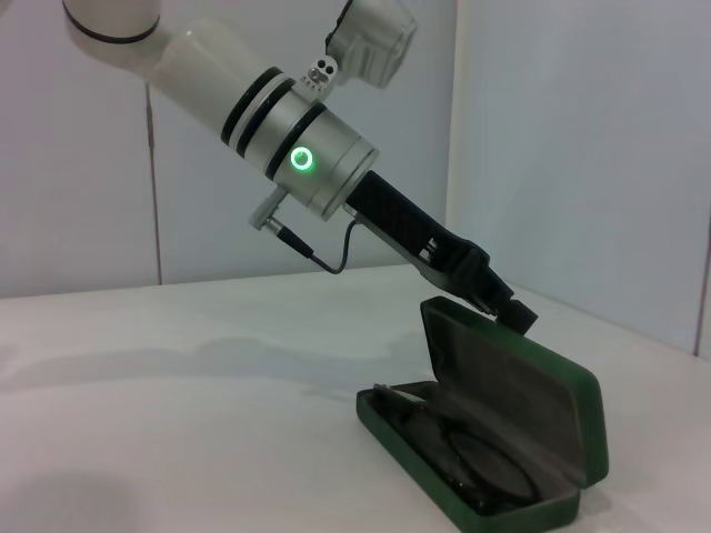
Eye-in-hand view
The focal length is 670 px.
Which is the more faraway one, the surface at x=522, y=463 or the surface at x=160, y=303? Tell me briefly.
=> The surface at x=160, y=303 is further away.
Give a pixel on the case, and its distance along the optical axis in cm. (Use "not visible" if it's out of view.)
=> x=556, y=444, 39 centimetres
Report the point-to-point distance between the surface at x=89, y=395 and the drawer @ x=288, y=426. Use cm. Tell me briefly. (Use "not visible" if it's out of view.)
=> not visible
